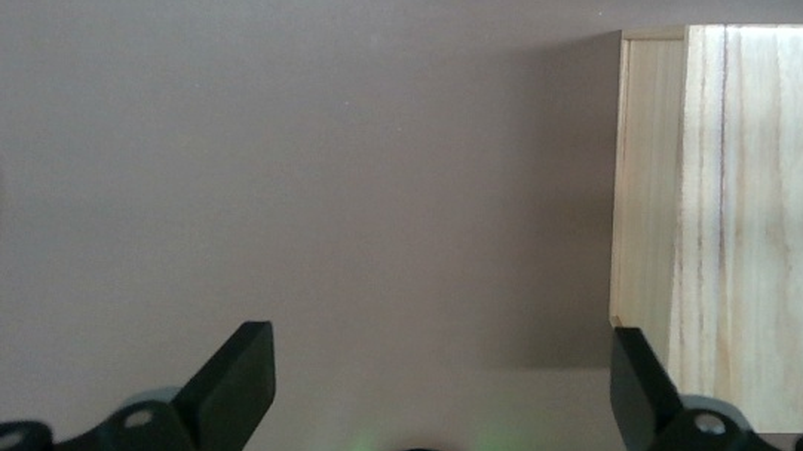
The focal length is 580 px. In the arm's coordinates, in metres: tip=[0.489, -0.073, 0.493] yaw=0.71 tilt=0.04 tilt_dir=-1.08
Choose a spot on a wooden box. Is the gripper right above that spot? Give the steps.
Wooden box: pixel (782, 206)
Going straight down, the gripper lands at: (475, 141)
Error right in the picture: about 0.248 m
Error up in the picture: about -0.030 m
Picture right, in the arm's axes = (cos(yaw), sin(yaw)) = (cos(0.71), sin(0.71)) = (0.758, 0.652)
Picture up, in the arm's axes = (-sin(yaw), cos(yaw)) = (-0.652, 0.758)
Move = error right * picture right + error up * picture up = 0.248 * (0.758, 0.652) + (-0.030) * (-0.652, 0.758) = (0.208, 0.139) m
Target = tip + move = (0.489, -0.073) + (0.208, 0.139) = (0.697, 0.066) m
Length of the move = sqrt(0.208^2 + 0.139^2) = 0.250 m
Lined up (within 0.02 m)? 0.250 >= 0.02, so no
